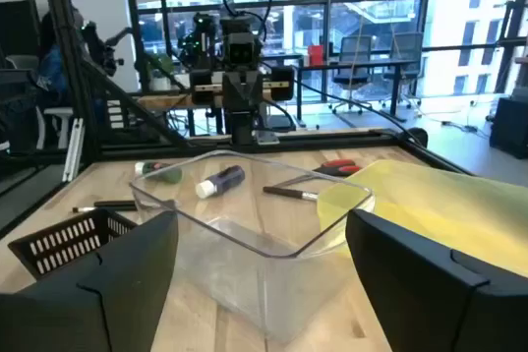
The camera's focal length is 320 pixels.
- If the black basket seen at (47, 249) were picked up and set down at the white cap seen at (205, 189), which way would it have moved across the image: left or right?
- Right.
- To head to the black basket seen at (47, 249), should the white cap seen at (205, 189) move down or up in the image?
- Down.
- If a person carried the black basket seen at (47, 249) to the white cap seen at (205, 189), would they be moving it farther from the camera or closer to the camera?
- Farther.
